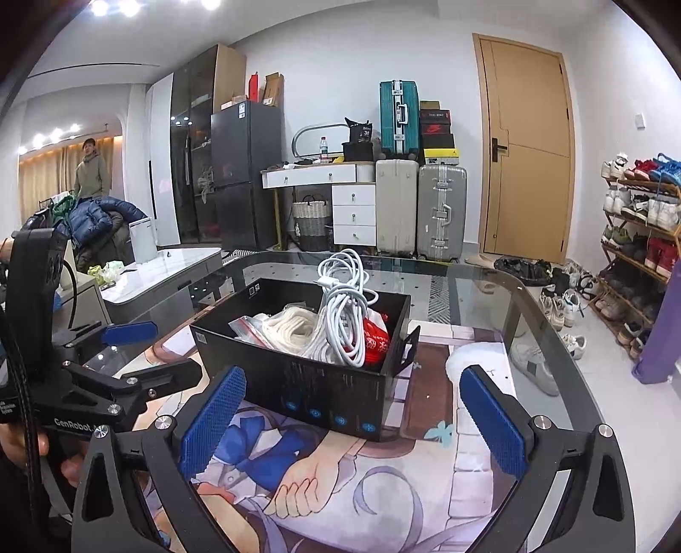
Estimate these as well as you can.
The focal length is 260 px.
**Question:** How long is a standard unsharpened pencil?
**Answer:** About 19 cm.

**Question:** Camera-to-red packet at pixel (377, 335) range? [millimeters] Digits only.
**Answer:** 212

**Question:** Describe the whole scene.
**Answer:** A black box holding white cables and a red packet sits on a glass table with an anime-style mat. Behind it are suitcases, a white desk, a dark fridge and a wooden door, with shoe shelves on the right. A person stands in the background on the left.

**Question:** is pixel (222, 320) more distant from the lens than pixel (247, 431)
**Answer:** Yes.

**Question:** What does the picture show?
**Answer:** A gripper with blue pads faces a black box of white cables on a glass table in a home.

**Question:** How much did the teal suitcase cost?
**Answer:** Can't tell from the photo.

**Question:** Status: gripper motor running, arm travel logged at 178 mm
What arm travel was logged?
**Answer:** The logged arm travel is 178 mm.

**Question:** Which one is more distant from the lens: pixel (350, 334) or pixel (526, 360)?
**Answer:** pixel (526, 360)

